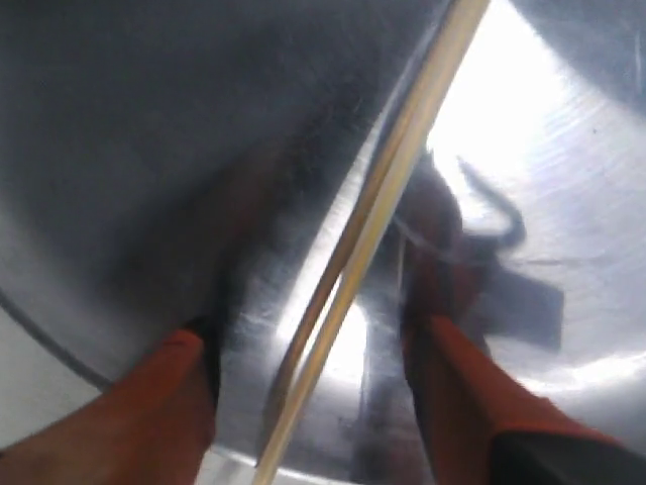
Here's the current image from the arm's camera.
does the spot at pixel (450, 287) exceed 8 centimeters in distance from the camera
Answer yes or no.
yes
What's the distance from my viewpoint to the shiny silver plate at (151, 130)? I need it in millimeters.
109 millimeters
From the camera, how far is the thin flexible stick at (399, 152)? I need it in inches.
4.2 inches
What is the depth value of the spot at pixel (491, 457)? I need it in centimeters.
7.4 centimeters
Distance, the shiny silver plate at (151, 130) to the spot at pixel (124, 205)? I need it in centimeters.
1.9 centimeters
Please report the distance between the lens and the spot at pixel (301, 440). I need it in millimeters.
132 millimeters
